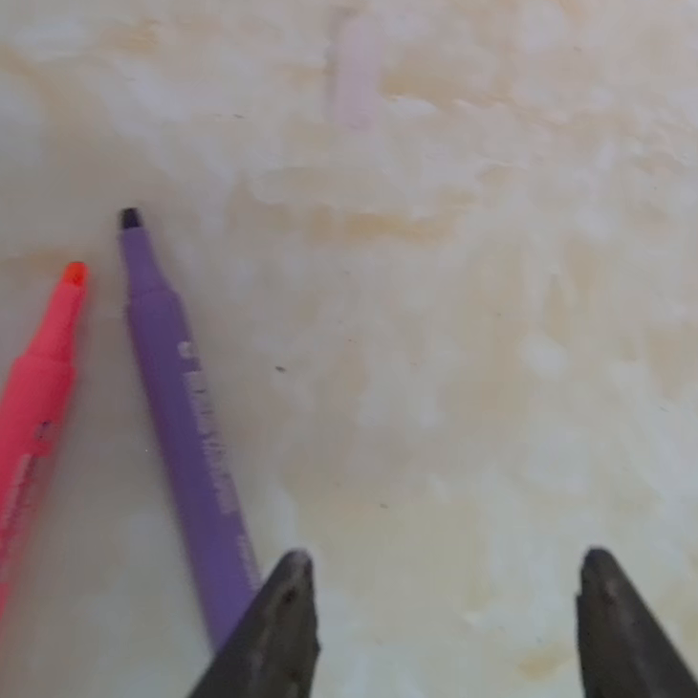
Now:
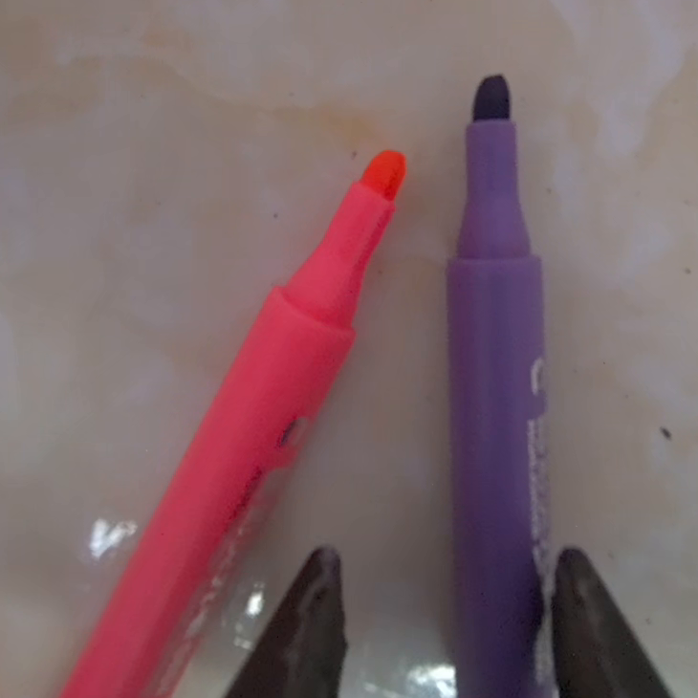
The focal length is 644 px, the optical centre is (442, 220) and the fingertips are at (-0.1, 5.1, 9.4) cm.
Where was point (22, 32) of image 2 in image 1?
out of view
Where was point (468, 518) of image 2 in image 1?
[169, 449]
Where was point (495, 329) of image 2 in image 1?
[159, 337]
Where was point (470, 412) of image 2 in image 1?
[151, 381]
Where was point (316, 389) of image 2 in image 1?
[57, 403]
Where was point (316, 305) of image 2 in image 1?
[47, 351]
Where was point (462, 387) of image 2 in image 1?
[144, 371]
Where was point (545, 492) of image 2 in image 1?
[208, 412]
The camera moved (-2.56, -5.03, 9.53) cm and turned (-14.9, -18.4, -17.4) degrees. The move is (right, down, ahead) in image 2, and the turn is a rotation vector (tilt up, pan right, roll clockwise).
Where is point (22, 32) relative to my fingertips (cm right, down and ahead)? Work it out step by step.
In image 1: out of view, so can't triangulate
Depth by eye ≈ 10.6 cm
Right of the camera ≈ -6.9 cm
Down from the camera ≈ -2.9 cm
Offset = (right, down, depth) - fingertips = (-6.9, -2.9, 10.6) - (-0.1, 5.1, 9.4) = (-6.8, -8.0, 1.2) cm
Would closing now pinch that exact spot? no
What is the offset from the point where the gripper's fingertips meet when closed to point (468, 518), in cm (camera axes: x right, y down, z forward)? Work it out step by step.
In image 1: (169, 449)
Lens distortion: small
Corrected for the turn = (169, 449) rotated by (14.9, 18.4, 17.4) degrees = (370, 212)
Shift in y = 212 - 518 = -306 px
Pixels from centre = 212 - 220 = -8 px
Depth = (focal length * move down - pixels from centre * move ahead) / shift = (644 * (-5.03) - (-8) * 9.53) / (-306) = (-3239.32 - (-76.24)) / (-306) = -3163.08 / (-306) = 10.3 cm
Right of the camera ≈ 0.4 cm
Down from the camera ≈ 4.5 cm
Offset = (right, down, depth) - fingertips = (0.4, 4.5, 10.3) - (-0.1, 5.1, 9.4) = (0.5, -0.6, 0.9) cm
Would closing now pinch that exact spot? maybe
